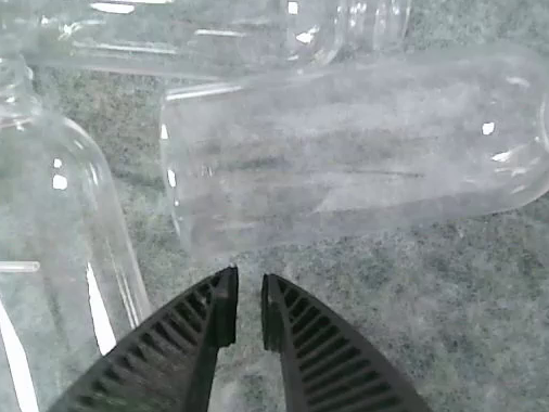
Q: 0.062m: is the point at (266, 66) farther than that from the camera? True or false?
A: True
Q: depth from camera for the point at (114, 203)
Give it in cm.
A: 14.1
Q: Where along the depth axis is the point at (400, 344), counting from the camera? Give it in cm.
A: 13.2
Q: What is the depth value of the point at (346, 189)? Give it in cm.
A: 13.8
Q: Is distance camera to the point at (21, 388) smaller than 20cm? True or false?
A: True
